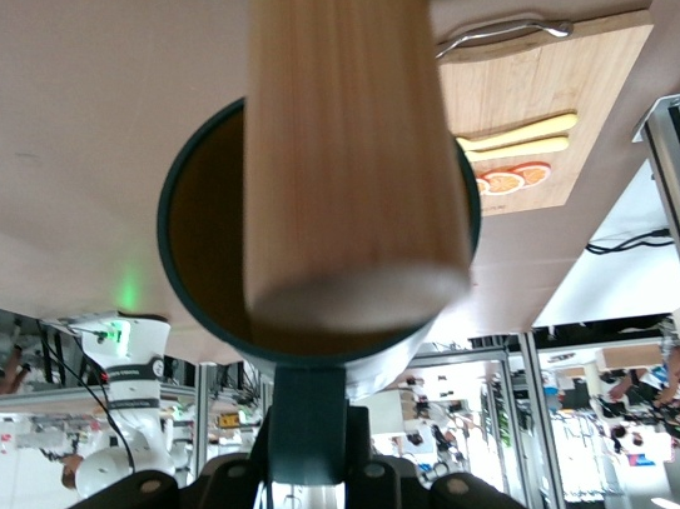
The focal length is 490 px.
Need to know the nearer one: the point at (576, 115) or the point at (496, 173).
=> The point at (576, 115)
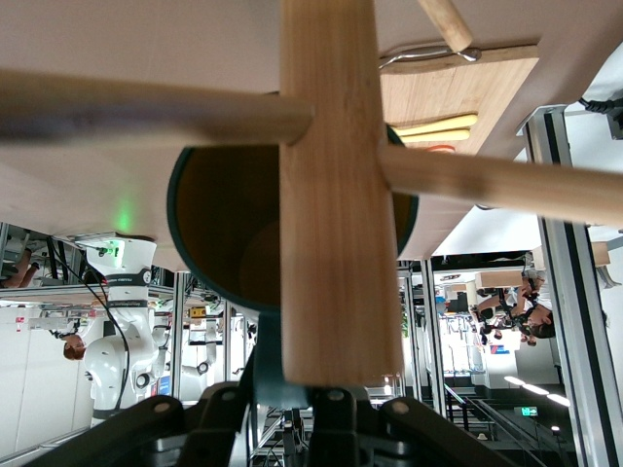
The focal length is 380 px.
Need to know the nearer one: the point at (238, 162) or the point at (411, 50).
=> The point at (238, 162)
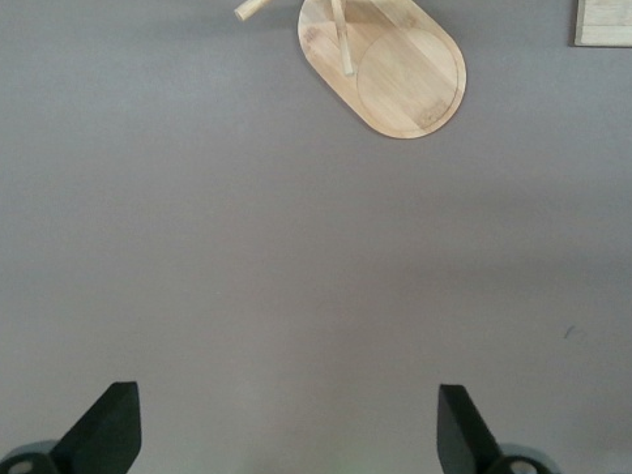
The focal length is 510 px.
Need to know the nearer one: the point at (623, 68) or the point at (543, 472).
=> The point at (543, 472)
